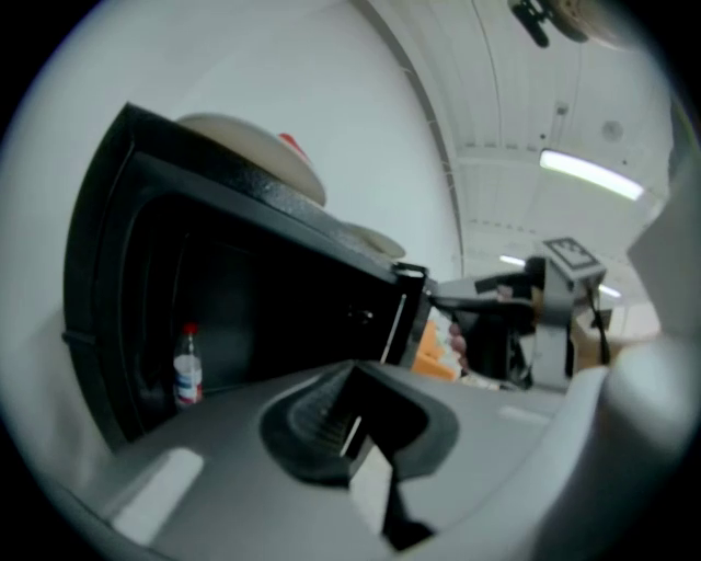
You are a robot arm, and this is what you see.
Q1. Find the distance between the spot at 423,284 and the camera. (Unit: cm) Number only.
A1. 27.5

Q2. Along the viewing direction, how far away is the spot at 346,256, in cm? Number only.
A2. 16.2

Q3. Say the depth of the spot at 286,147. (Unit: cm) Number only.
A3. 7.4

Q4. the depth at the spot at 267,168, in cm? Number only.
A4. 8.4

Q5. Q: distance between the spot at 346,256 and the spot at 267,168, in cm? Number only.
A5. 10.2

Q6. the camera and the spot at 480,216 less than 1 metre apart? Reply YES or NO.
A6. NO

